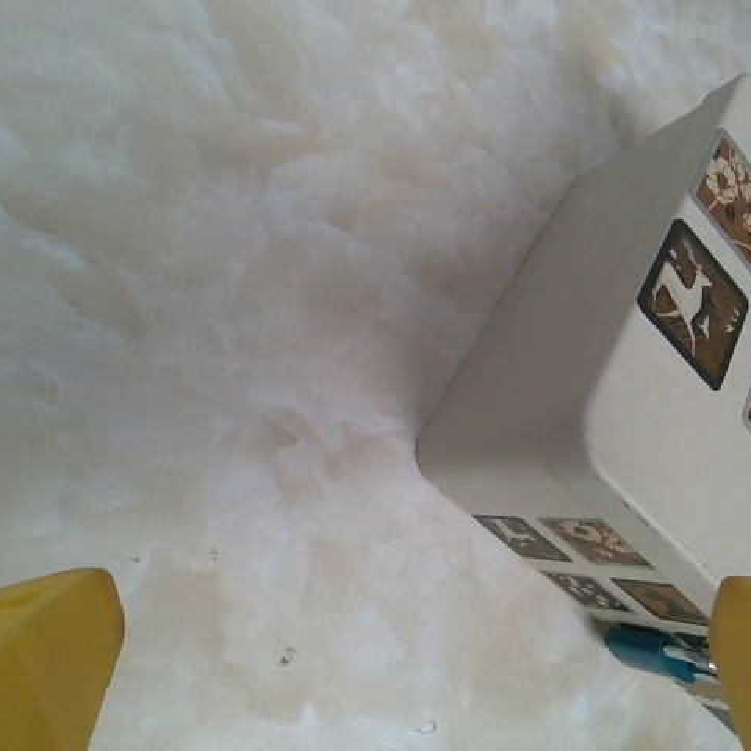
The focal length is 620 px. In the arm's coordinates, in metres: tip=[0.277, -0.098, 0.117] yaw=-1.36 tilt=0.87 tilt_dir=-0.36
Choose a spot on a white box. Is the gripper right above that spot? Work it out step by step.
White box: at (656, 456)
Where the gripper would land: (221, 567)
Error right in the image: about 0.085 m
Error up in the image: about 0.031 m
Image right, in the arm's axes = (cos(yaw), sin(yaw)) = (cos(-1.36), sin(-1.36)) = (0.209, -0.978)
Image up, in the arm's axes = (-sin(yaw), cos(yaw)) = (0.978, 0.209)
Move = error right * image right + error up * image up = 0.085 * (0.209, -0.978) + 0.031 * (0.978, 0.209) = (0.048, -0.077) m
Target = tip + move = (0.277, -0.098) + (0.048, -0.077) = (0.325, -0.175) m
Length of the move = sqrt(0.048^2 + (-0.077)^2) = 0.091 m
Lined up (within 0.02 m)? 0.091 >= 0.02, so no
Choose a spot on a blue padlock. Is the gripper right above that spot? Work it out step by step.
Blue padlock: at (643, 648)
Where the gripper would land: (221, 567)
Error right in the image: about 0.150 m
Error up in the image: about -0.031 m
Image right, in the arm's axes = (cos(yaw), sin(yaw)) = (cos(-1.36), sin(-1.36)) = (0.209, -0.978)
Image up, in the arm's axes = (-sin(yaw), cos(yaw)) = (0.978, 0.209)
Move = error right * image right + error up * image up = 0.150 * (0.209, -0.978) + (-0.031) * (0.978, 0.209) = (0.001, -0.153) m
Target = tip + move = (0.277, -0.098) + (0.001, -0.153) = (0.278, -0.251) m
Length of the move = sqrt(0.001^2 + (-0.153)^2) = 0.153 m
Lined up (within 0.02 m)? 0.153 >= 0.02, so no
